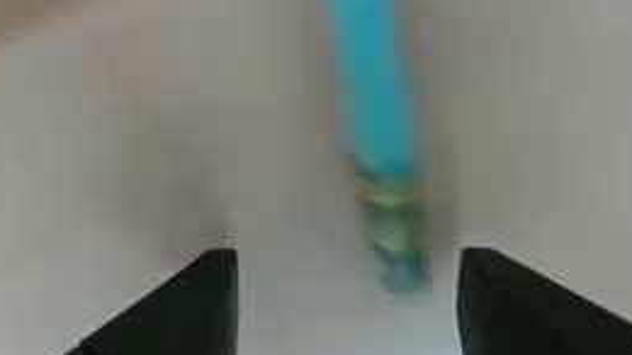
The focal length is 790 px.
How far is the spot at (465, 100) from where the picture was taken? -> 11cm
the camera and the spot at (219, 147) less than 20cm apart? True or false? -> true
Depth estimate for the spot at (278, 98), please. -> 10cm
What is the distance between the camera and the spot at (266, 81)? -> 10cm
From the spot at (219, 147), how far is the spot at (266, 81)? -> 1cm
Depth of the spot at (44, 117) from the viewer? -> 10cm
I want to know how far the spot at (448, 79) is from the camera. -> 11cm
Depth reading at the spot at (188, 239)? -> 11cm
